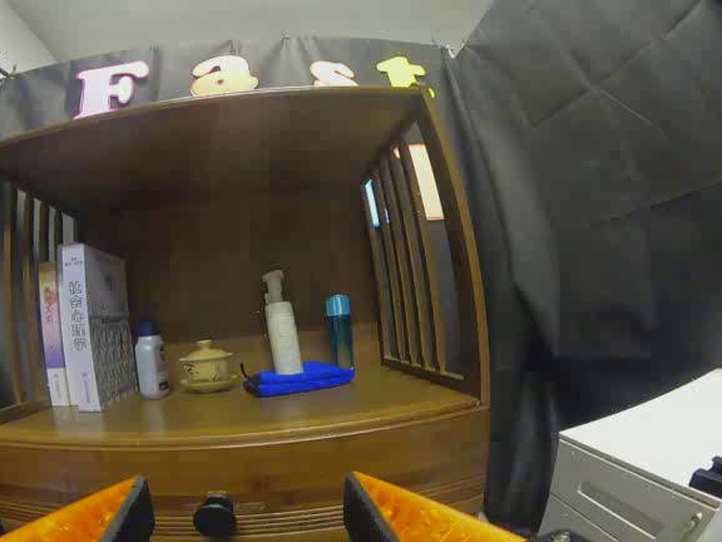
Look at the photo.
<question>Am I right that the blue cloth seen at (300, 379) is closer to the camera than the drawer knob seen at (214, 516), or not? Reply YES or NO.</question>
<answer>NO</answer>
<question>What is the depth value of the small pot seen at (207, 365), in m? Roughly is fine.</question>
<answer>0.53 meters</answer>
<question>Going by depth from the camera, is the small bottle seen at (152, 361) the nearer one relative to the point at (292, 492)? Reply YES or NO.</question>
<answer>NO</answer>
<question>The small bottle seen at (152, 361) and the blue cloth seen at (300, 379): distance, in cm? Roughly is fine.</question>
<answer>21 centimeters</answer>
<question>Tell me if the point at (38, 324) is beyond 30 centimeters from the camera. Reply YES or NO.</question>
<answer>YES</answer>
